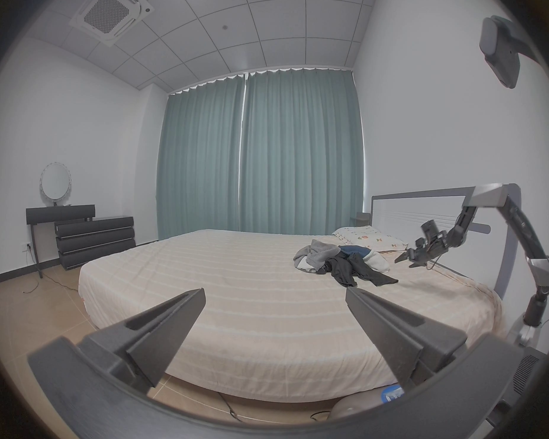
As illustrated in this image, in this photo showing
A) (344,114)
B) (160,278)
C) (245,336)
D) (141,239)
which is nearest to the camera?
(245,336)

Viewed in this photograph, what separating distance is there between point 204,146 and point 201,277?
2160mm

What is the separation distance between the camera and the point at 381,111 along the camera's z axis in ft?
3.902

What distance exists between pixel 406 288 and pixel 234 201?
2038 mm

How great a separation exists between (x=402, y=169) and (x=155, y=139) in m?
3.513

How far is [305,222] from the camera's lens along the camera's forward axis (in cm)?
199.7

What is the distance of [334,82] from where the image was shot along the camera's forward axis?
171.8 cm

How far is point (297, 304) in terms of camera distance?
480mm

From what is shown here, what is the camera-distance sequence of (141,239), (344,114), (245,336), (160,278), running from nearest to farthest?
(245,336), (160,278), (344,114), (141,239)

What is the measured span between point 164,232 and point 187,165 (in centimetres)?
124.7

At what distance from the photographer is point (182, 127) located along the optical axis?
2.124m

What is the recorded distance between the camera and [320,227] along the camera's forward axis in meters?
1.980

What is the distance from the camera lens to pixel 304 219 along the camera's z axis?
1.996m

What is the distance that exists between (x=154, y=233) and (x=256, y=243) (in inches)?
88.54

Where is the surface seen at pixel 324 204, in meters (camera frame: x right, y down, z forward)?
(0.653, -0.194, 1.945)

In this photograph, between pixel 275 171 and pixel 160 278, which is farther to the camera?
pixel 275 171

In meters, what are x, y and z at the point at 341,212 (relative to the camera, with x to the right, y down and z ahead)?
(0.888, -0.090, 1.931)

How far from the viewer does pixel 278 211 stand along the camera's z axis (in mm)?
2036

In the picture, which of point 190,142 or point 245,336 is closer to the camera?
point 245,336

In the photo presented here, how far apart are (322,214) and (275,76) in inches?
88.55

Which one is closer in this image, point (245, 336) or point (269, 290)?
point (245, 336)

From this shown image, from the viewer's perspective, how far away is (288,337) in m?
0.337

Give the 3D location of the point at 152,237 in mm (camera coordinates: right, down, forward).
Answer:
(-2169, 339, 2289)
